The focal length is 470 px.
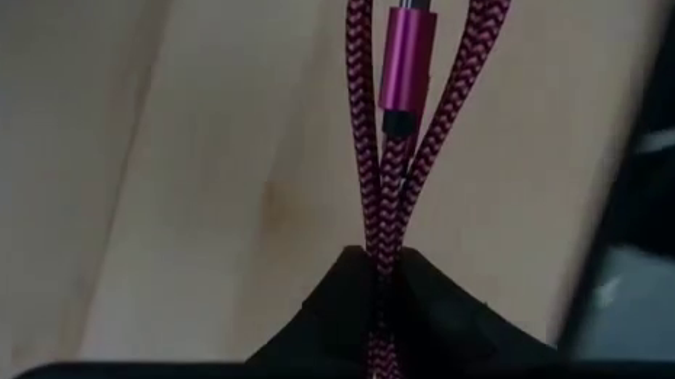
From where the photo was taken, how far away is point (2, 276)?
0.156 m

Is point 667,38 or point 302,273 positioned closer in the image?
point 302,273

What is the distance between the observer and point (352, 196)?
19.3 centimetres

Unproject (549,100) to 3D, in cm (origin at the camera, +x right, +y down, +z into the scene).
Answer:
(9.9, -4.1, 21.7)

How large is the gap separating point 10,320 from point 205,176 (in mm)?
81

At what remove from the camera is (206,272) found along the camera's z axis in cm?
17.8

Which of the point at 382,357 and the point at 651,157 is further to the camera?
the point at 651,157

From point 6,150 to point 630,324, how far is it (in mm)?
289

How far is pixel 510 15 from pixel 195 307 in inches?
7.04

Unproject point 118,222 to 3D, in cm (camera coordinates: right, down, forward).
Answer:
(-7.7, 1.2, 16.5)

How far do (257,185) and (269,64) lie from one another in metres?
0.045

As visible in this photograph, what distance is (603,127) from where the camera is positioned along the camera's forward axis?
23.0cm

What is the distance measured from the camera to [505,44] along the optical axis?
0.205 metres

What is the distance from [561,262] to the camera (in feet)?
0.768

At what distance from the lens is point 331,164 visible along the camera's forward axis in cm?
18.8

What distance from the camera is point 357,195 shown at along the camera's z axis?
0.635ft

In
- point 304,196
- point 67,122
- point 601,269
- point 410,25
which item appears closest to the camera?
point 410,25

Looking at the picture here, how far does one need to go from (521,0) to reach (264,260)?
6.17 inches

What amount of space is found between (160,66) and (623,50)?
0.696 ft

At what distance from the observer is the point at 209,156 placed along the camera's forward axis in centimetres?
17.2

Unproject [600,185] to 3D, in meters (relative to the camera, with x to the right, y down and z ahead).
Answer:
(0.131, -0.002, 0.233)

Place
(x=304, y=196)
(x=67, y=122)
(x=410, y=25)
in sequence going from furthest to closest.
1. (x=304, y=196)
2. (x=67, y=122)
3. (x=410, y=25)

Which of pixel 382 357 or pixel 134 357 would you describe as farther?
pixel 134 357
